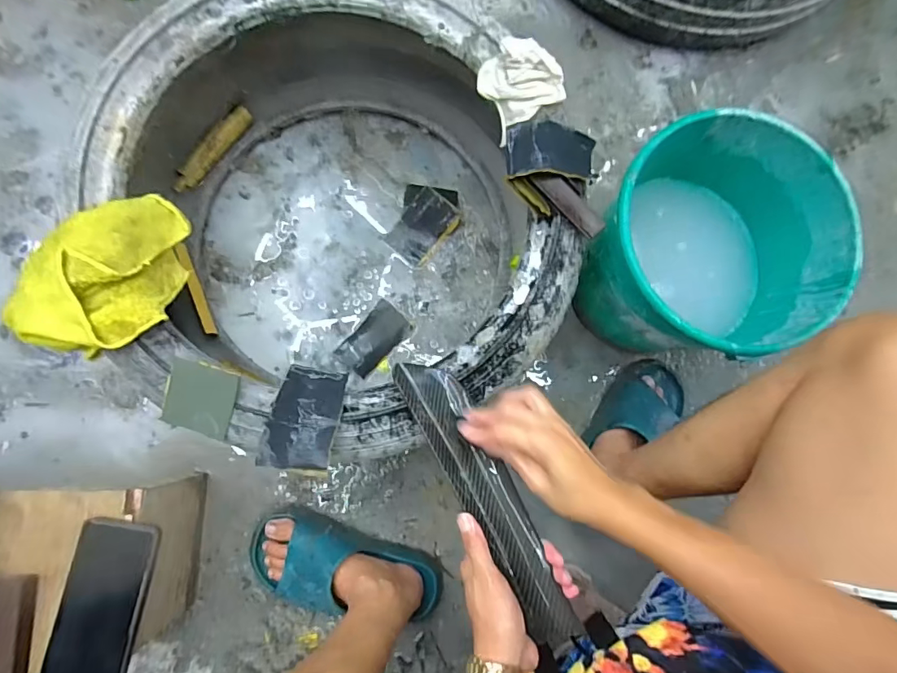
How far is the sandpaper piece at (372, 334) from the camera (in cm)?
73.6
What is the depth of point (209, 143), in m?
0.714
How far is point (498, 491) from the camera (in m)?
0.452
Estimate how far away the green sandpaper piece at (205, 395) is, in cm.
48.6
